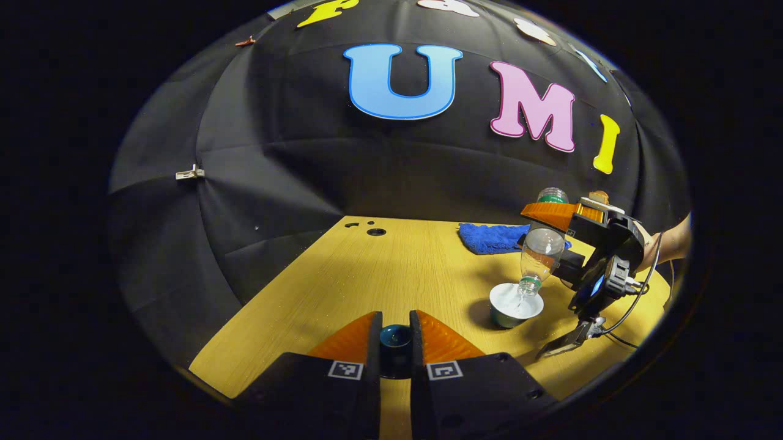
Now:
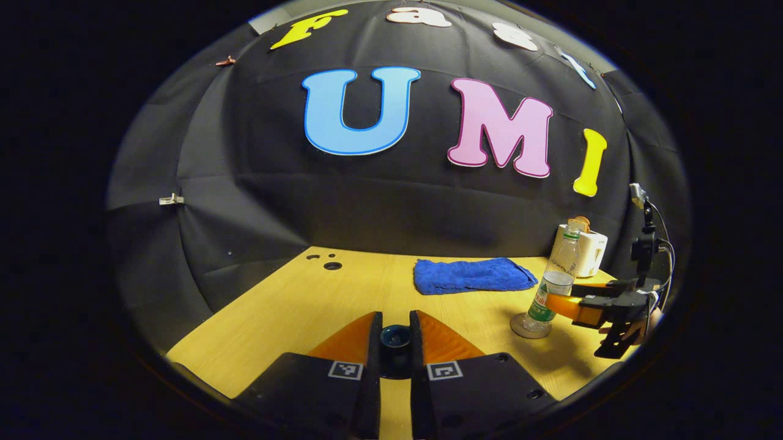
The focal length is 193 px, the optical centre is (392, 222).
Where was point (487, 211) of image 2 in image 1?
[523, 179]
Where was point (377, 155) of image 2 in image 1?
[426, 121]
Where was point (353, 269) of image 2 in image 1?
[398, 234]
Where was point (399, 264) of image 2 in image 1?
[441, 229]
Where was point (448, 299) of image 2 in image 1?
[500, 258]
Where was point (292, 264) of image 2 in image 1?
[331, 233]
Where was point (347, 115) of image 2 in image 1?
[394, 83]
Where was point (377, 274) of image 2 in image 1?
[426, 238]
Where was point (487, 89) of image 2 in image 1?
[521, 72]
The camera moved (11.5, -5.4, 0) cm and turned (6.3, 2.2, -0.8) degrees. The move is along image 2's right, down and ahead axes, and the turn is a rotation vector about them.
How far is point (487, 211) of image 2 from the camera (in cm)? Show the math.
Match in image 1: (523, 179)
Lens distortion: too large to triangulate
Estimated depth ~ 53.7 cm
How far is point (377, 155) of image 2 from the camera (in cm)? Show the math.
Match in image 1: (426, 121)
Lens distortion: too large to triangulate
Estimated depth ~ 48.7 cm
